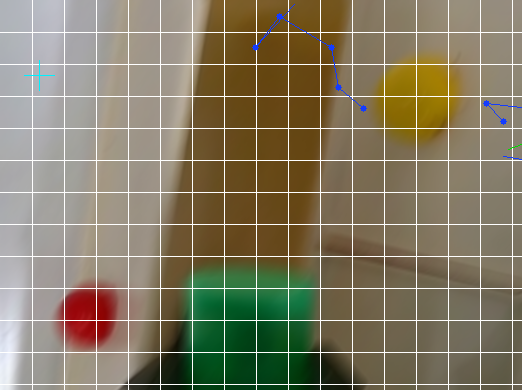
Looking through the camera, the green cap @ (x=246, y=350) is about 128 mm away.
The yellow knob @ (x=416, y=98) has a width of 19 mm.
